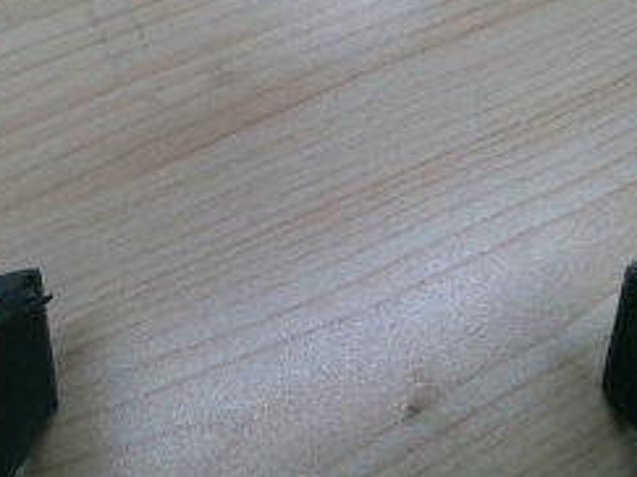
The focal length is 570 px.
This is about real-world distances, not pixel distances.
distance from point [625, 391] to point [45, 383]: 0.087 m
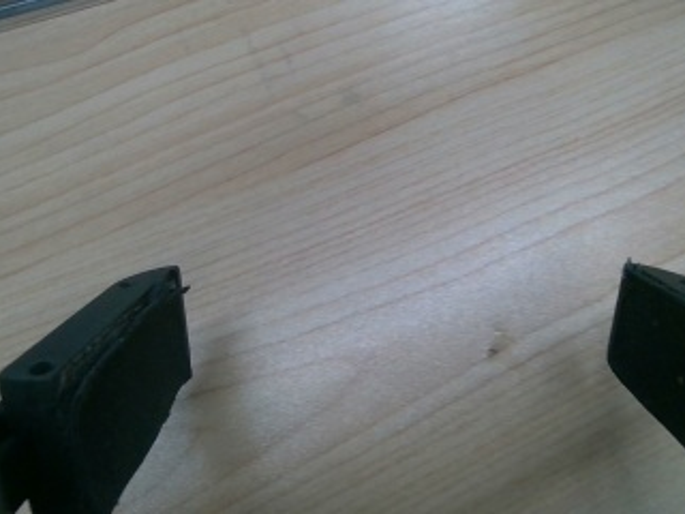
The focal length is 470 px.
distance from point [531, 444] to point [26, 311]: 0.123 m
